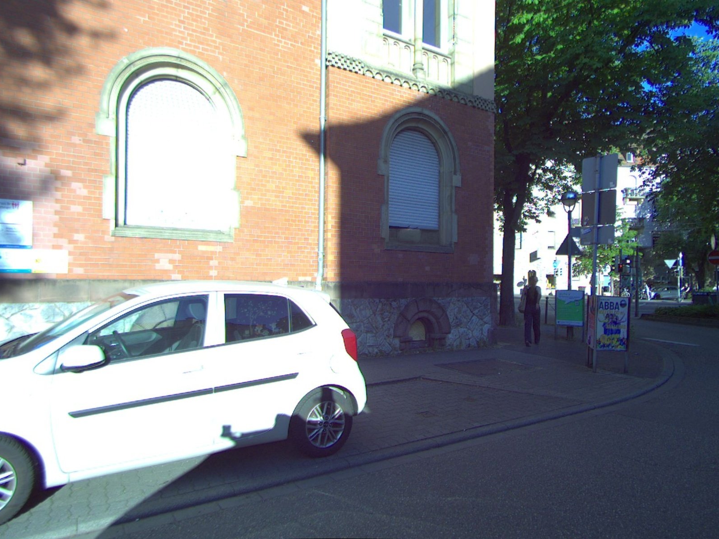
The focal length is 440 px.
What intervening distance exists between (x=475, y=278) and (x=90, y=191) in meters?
7.56

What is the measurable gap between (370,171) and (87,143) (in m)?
4.70

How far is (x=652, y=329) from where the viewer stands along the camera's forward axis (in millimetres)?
14031

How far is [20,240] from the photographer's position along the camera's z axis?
568cm

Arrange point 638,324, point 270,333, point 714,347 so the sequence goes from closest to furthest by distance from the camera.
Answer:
point 270,333 < point 714,347 < point 638,324

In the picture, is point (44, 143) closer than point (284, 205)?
Yes

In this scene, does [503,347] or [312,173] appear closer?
[312,173]

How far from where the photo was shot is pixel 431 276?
932 centimetres

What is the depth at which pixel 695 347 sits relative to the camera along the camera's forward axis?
34.3ft

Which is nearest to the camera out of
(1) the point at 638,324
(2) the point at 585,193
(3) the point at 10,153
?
(3) the point at 10,153

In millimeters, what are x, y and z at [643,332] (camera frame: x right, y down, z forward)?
(8444, 1798, 13486)

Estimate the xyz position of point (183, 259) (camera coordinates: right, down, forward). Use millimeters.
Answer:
(-2732, -144, 6766)

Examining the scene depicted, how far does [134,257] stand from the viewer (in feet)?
21.0

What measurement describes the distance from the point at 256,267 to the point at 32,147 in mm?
3466

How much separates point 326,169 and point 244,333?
4.75 metres

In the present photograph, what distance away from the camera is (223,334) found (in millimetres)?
3489

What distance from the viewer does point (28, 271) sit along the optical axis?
5712 millimetres

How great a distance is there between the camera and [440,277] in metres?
9.39

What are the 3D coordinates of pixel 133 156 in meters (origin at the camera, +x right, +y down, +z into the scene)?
(-3.46, -1.66, 6.65)

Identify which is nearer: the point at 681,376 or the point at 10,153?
the point at 10,153

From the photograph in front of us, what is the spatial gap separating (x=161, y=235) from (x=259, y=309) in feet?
12.0

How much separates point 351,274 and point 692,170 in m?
16.6

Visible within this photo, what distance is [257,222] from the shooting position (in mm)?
7450
